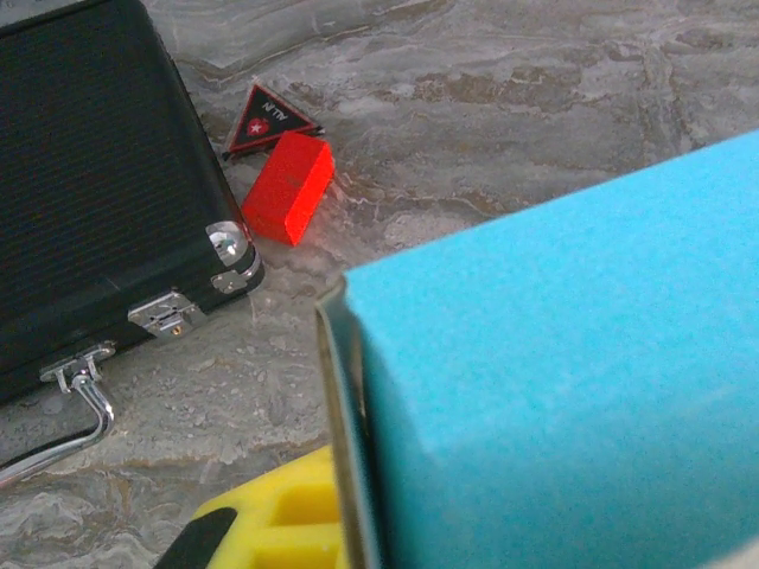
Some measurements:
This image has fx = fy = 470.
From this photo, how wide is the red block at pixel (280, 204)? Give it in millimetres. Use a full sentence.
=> A gripper closing on the red block at pixel (280, 204) needs an opening of about 37 mm.
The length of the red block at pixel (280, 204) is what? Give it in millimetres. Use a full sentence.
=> Physically, the red block at pixel (280, 204) is about 66 mm in length.
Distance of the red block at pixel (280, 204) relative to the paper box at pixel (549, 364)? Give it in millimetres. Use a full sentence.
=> The paper box at pixel (549, 364) and the red block at pixel (280, 204) sit about 225 mm from each other.
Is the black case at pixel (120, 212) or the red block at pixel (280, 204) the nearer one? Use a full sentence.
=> Between the black case at pixel (120, 212) and the red block at pixel (280, 204), the one more in the foreground is the black case.
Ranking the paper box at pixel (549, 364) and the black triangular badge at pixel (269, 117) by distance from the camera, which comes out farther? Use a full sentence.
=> Seen from the camera, of the paper box at pixel (549, 364) and the black triangular badge at pixel (269, 117) the further one is the black triangular badge.
